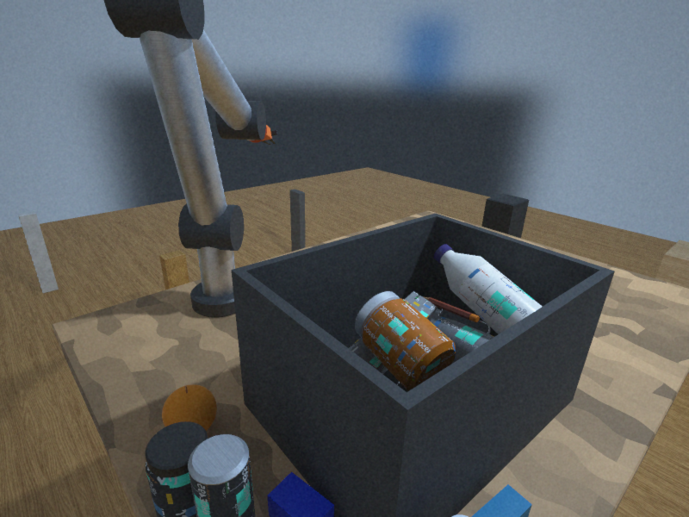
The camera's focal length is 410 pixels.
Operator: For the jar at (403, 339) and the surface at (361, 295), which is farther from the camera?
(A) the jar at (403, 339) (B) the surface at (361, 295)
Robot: (B) the surface at (361, 295)
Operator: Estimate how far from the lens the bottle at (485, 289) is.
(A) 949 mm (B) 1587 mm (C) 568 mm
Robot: (C) 568 mm
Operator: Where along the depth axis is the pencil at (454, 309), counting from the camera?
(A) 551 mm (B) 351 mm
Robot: (A) 551 mm
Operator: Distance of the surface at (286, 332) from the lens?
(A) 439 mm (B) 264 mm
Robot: (A) 439 mm
